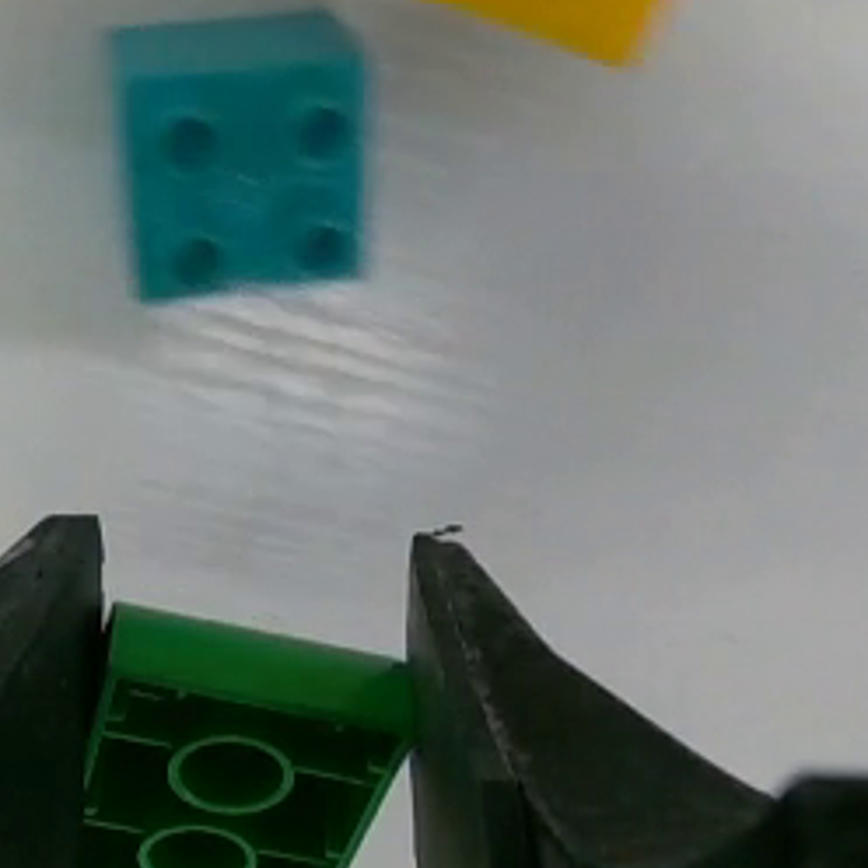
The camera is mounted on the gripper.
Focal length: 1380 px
Right or left? Which way must the teal lego seen at (243, 155) be moved for it to appear horizontally centred in the photo? right
Does the teal lego seen at (243, 155) come in wider than 2 inches? nope
With respect to the picture, does the green lego seen at (229, 789) head down or up to reach the teal lego seen at (243, 155)? up
